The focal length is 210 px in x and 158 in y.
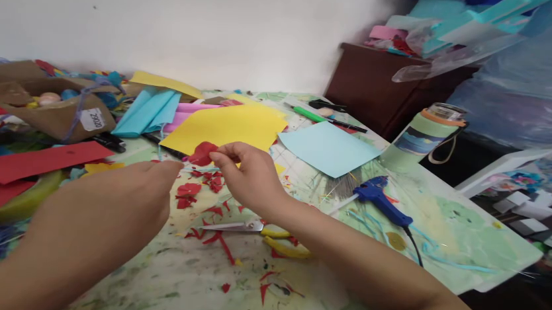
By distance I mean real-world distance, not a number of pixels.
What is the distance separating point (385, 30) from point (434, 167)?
61.2 cm

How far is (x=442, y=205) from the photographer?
0.455m

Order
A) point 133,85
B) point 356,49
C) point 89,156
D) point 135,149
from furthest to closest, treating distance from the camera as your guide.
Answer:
point 356,49, point 133,85, point 135,149, point 89,156

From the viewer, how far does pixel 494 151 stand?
0.538 metres

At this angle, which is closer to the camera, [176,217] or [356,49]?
[176,217]

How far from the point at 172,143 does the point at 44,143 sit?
24.9 cm

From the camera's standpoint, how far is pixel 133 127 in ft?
1.564

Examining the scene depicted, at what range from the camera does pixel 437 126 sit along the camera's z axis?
41.2 cm

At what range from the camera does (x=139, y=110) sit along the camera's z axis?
52.3cm

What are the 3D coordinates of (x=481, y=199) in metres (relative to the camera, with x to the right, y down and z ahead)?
(0.780, 0.219, 0.835)

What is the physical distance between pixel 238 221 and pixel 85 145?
35.8cm

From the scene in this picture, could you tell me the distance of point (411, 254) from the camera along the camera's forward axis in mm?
356

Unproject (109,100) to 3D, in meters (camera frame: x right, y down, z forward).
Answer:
(-0.414, -0.181, 0.492)

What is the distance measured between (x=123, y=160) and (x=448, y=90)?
0.854 m

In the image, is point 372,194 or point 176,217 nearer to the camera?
point 176,217

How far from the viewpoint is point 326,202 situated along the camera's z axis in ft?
1.333

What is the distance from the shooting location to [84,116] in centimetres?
40.4

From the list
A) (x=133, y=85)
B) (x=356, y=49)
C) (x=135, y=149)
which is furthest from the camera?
(x=356, y=49)

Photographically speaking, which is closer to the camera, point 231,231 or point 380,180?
point 231,231

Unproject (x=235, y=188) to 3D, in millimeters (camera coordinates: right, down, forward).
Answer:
(-45, 48, 237)

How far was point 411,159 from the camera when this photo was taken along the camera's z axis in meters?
0.537

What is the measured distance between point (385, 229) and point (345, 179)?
0.133 metres

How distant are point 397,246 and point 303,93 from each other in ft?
2.597
